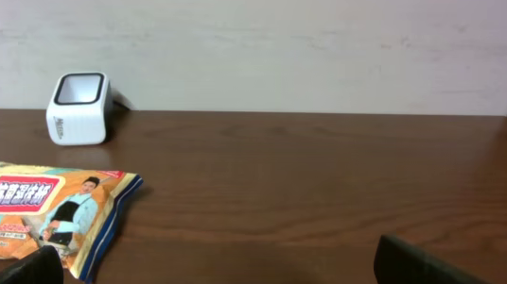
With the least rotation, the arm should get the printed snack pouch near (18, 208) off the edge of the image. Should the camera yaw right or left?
Right
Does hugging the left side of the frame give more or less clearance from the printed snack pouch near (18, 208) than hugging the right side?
Less
